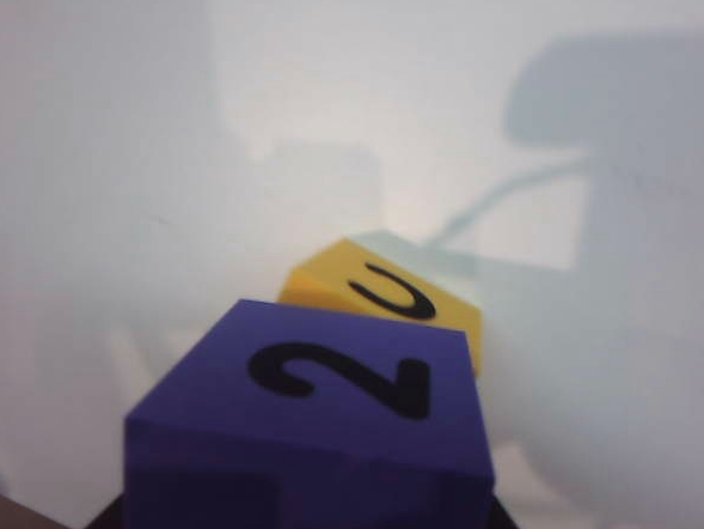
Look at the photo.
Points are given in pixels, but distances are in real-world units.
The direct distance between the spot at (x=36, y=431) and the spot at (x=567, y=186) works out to 21.6 centimeters.
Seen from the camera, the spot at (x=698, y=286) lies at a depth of 15.5 centimeters.
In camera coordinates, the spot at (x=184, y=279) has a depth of 19.1 centimeters.
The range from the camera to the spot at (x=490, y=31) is 15.3 centimeters.
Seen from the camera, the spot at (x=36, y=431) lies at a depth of 21.9 centimeters.
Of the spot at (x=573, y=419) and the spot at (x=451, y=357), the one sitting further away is the spot at (x=573, y=419).
